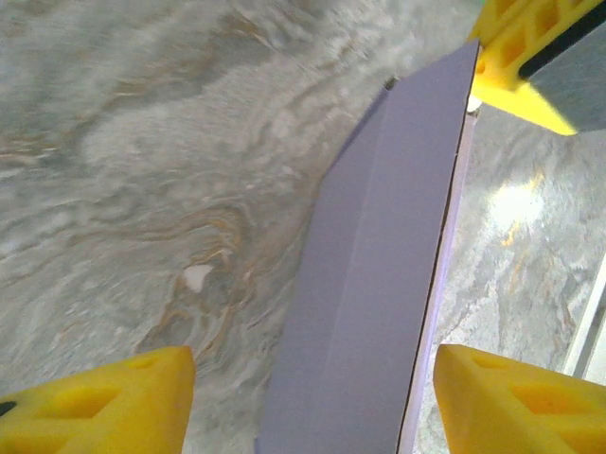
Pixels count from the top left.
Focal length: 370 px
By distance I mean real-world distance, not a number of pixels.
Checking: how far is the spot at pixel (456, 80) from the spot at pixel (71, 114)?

about 275 mm

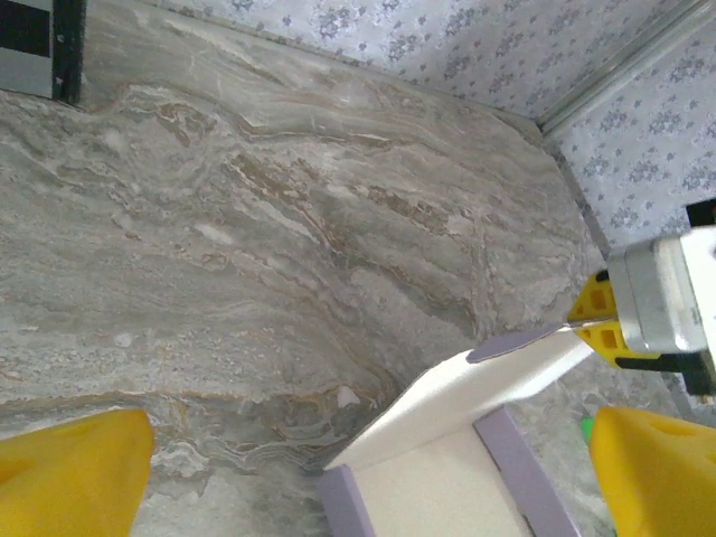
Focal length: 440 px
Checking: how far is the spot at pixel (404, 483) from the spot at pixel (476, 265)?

about 289 mm

